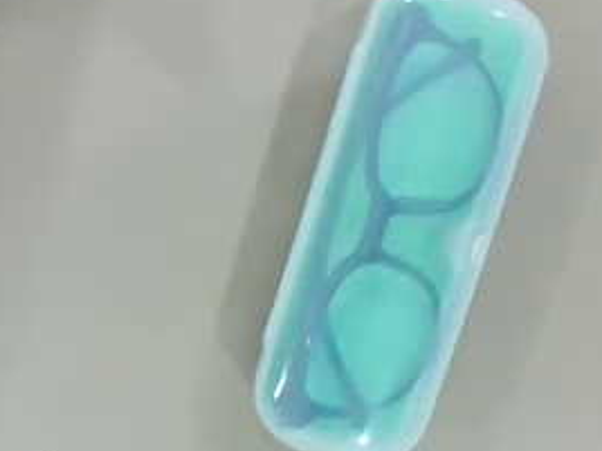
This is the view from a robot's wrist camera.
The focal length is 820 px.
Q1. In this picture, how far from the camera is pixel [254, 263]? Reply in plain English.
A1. Roughly 28.3cm.

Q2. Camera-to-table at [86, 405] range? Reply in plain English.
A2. Estimated at 29.5cm.

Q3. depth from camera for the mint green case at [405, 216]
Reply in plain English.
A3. Around 26.7cm.

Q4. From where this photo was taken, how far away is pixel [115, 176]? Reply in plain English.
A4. Close to 28.7cm.

